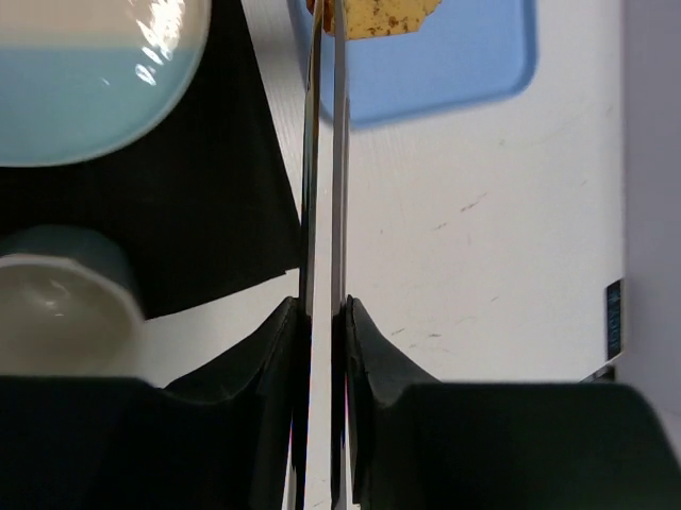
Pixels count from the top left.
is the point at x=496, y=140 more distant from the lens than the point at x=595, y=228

No

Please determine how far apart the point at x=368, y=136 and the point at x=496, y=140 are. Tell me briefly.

Somewhere around 13.8 cm.

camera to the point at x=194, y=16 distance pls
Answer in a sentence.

I'd estimate 24.8 cm.

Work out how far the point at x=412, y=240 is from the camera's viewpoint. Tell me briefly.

Estimated at 37.3 cm.

